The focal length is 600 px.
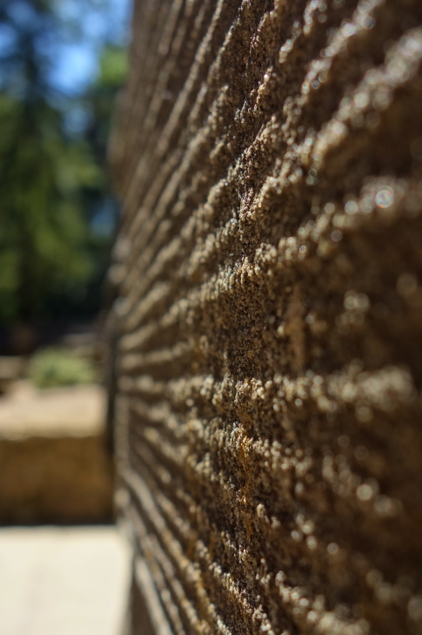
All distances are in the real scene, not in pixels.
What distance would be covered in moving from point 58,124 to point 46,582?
56.0 ft

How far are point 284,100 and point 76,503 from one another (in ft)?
16.2

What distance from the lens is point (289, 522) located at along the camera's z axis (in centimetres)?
72

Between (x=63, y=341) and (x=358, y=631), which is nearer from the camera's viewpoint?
(x=358, y=631)

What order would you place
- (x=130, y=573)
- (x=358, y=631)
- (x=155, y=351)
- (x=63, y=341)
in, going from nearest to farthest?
(x=358, y=631) < (x=155, y=351) < (x=130, y=573) < (x=63, y=341)

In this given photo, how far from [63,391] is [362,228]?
25.0 feet

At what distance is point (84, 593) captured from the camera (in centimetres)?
388

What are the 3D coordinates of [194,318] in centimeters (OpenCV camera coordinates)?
(-4, 0, 135)

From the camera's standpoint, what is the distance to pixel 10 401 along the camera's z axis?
722 centimetres

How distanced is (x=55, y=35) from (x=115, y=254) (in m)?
16.4

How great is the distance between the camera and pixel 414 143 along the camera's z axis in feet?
1.57

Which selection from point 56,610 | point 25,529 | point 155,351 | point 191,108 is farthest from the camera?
point 25,529

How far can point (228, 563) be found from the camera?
103 cm

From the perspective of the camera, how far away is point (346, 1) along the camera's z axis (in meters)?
0.60

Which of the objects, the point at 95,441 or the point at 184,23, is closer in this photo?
the point at 184,23

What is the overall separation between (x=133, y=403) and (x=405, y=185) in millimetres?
2565

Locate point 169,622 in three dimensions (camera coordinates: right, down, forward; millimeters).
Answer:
(-114, 833, 1619)

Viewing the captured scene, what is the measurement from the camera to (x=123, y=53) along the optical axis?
21.6m

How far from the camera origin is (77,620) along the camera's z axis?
3.62 m

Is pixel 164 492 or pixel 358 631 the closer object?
pixel 358 631

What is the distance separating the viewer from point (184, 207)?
5.12ft

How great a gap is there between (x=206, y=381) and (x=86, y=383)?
8140 mm

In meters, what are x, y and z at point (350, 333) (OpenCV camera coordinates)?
(0.13, 0.01, 0.56)
